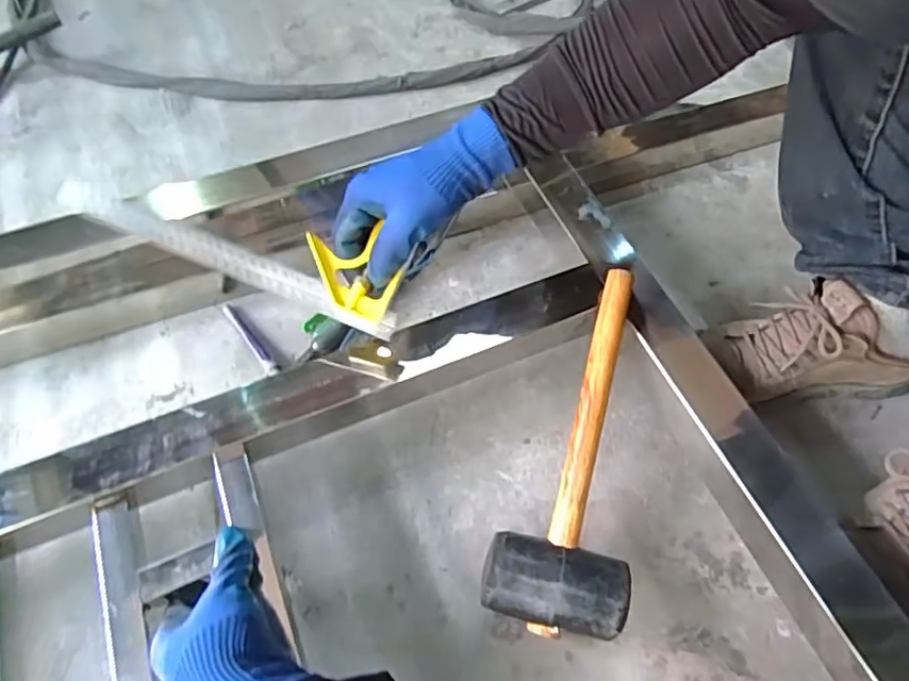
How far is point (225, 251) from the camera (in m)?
0.489
